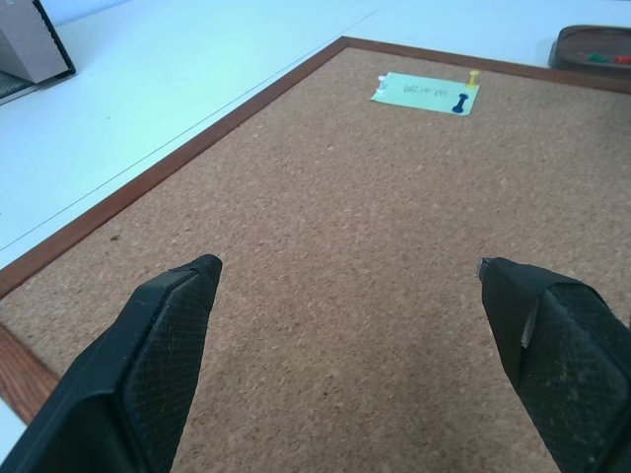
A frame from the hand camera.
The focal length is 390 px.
Pixel 247,436 appears at a camera distance of 0.14 metres.
Pixel 454,246 sits 0.19 metres from the camera.
Judging by eye, pixel 434,155 is 0.25 metres from the camera.
